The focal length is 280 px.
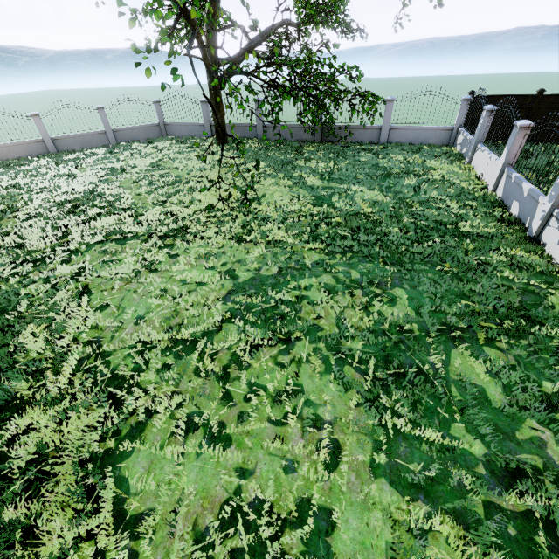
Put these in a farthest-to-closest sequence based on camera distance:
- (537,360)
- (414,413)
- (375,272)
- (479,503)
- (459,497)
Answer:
(375,272)
(537,360)
(414,413)
(459,497)
(479,503)

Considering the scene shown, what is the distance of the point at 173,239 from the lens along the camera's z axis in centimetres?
858

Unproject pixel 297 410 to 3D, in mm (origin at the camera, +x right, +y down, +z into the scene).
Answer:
(276, 2013, 4309)

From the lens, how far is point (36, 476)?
3.89 m

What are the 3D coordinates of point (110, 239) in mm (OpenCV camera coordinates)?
(-5343, -1256, 8836)

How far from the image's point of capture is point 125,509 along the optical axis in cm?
361

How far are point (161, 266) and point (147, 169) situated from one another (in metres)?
9.11

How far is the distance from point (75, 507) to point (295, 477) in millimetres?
2802

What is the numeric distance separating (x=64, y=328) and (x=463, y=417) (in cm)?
753

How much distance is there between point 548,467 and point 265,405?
12.6 ft

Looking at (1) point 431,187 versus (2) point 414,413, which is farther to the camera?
(1) point 431,187

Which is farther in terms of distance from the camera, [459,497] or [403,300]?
[403,300]

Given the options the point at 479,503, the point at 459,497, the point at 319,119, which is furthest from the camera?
the point at 319,119

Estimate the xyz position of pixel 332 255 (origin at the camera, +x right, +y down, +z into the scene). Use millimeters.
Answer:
(1437, -653, 7602)

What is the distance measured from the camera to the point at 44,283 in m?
7.22

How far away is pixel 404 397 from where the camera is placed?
177 inches

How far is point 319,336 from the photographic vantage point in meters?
5.49

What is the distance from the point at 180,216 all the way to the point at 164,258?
8.31 feet

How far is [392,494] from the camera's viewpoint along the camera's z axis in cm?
355

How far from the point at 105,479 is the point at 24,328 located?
406cm

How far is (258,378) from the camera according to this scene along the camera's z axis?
484 cm

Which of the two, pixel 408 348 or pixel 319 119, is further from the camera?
pixel 319 119

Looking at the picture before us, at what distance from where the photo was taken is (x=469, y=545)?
121 inches
